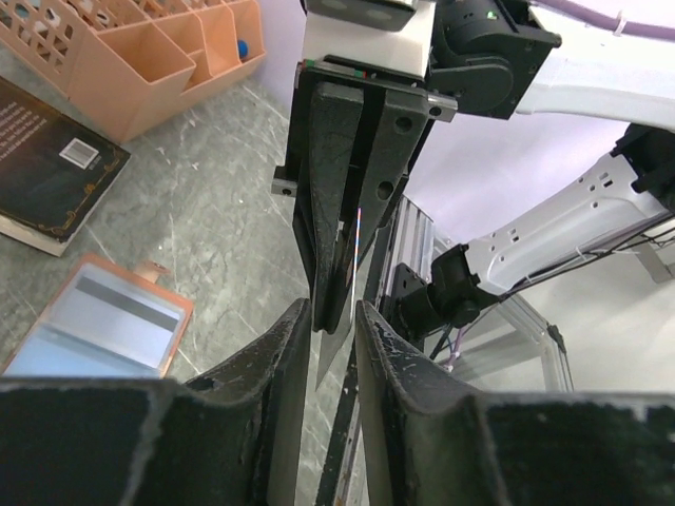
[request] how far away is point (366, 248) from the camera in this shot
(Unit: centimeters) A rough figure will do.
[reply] Approx. 22 centimeters
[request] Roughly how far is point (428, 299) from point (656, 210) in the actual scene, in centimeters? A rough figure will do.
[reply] Approx. 27 centimeters
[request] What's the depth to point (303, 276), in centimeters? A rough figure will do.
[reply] Approx. 52 centimeters
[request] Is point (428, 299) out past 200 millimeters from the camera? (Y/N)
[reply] Y
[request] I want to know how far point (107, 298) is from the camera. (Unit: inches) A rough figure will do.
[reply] Approx. 13 inches
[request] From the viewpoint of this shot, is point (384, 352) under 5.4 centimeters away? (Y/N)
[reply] N
